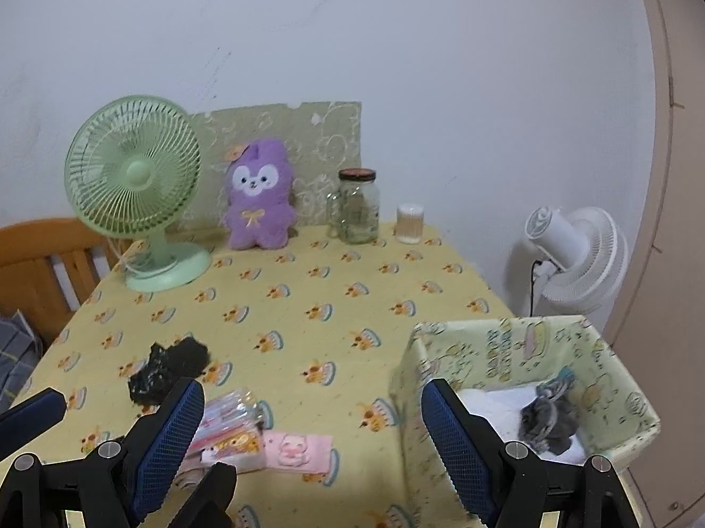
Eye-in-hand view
Operator: In standard image pixel coordinates, would the check x(the purple plush toy near (260, 215)) > x(the green fan near (133, 161)) pass?
Robot: Yes
Operator: Suppose the arm on whichever side of the frame is closer handles the green fan near (133, 161). Is that the left-side arm?
Robot: Yes
